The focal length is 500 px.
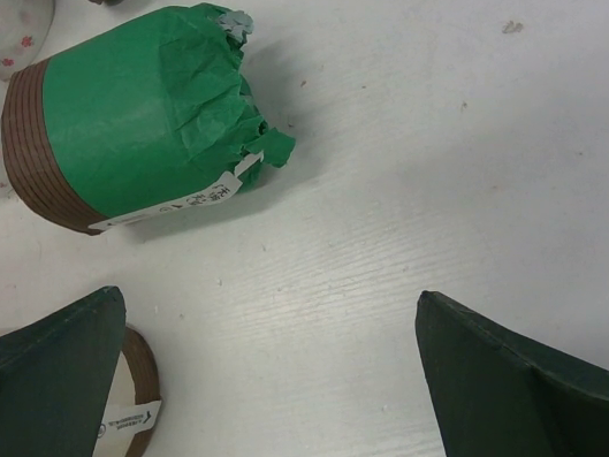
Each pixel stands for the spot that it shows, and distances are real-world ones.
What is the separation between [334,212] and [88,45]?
0.582ft

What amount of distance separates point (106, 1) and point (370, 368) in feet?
1.19

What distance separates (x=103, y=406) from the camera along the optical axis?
0.13 m

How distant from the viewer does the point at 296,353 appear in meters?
0.31

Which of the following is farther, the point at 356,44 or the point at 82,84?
the point at 356,44

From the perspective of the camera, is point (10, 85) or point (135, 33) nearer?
point (135, 33)

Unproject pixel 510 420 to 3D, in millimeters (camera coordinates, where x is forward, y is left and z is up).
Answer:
(91, -37, -35)

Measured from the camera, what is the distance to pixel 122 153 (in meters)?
0.27

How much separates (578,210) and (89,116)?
0.27m

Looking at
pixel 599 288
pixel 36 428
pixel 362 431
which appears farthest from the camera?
pixel 362 431

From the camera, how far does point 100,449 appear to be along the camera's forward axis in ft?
0.93

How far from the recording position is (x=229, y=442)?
0.32 m

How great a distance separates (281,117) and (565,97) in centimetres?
17.1

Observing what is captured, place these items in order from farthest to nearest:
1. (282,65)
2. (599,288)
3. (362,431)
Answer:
(282,65) → (362,431) → (599,288)

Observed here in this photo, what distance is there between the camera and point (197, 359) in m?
0.33

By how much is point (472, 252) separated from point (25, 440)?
9.82 inches

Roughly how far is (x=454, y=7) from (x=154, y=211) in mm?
224

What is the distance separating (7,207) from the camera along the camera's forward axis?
1.371 ft

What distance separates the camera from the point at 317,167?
12.91 inches

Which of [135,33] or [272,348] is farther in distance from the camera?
[272,348]

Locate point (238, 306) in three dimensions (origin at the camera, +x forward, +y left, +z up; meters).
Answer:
(0.331, 0.044, -0.052)

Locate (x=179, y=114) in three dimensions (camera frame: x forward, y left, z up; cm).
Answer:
(25.9, 6.6, 6.0)

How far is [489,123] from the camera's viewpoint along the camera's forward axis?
0.971 ft
